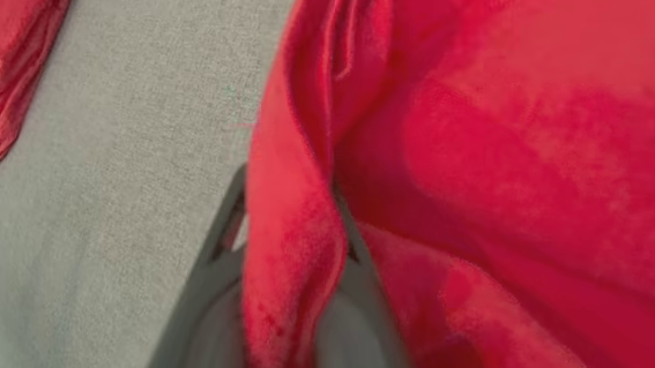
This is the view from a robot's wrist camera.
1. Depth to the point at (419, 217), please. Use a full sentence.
The point at (419, 217) sits 12.8 centimetres from the camera.
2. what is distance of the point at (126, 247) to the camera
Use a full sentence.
The camera sees the point at (126, 247) at a depth of 24.6 centimetres.
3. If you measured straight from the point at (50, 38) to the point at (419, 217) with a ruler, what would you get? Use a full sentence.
The point at (50, 38) and the point at (419, 217) sit about 30.8 centimetres from each other.
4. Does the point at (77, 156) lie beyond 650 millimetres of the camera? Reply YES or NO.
NO.
